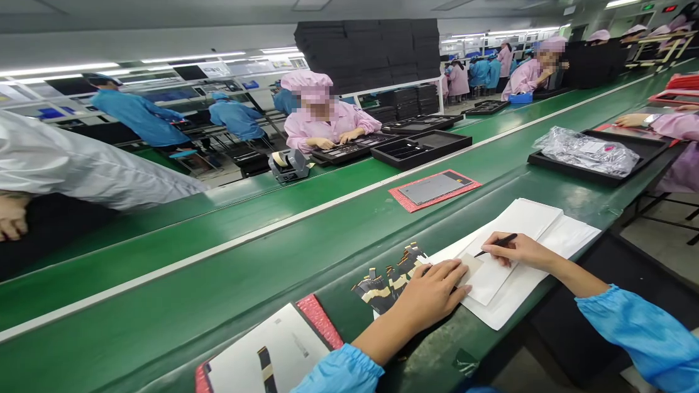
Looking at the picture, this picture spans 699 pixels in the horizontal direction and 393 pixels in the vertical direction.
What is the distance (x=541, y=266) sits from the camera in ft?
0.78

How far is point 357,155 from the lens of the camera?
107.0cm

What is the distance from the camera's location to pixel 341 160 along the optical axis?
1.07 metres

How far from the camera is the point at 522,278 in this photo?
279mm

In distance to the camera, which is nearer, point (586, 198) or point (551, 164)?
point (586, 198)

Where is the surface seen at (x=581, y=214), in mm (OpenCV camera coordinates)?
(571, 59, 328)

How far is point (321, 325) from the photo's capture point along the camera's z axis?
15.20 inches

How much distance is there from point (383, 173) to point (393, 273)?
2.112 feet

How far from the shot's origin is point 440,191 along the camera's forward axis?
23.85 inches

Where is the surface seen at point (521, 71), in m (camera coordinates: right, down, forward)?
(1.403, -1.436, 1.307)

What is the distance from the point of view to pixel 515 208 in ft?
1.35

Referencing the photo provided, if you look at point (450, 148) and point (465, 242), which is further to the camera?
point (450, 148)

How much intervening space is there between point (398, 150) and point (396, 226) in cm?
58.6

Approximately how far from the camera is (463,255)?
363mm

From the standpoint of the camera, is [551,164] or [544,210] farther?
[551,164]

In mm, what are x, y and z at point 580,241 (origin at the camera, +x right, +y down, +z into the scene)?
(493, 134, 281)

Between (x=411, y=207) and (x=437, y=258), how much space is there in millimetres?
246

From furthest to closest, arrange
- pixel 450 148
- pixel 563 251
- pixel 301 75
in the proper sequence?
pixel 301 75 > pixel 450 148 > pixel 563 251

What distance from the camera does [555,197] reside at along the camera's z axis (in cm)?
40.0

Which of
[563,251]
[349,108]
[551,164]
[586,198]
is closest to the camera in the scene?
[563,251]

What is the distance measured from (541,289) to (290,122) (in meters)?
1.48

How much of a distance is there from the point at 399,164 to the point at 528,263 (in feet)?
2.17

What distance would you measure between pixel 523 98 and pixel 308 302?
6.725 ft
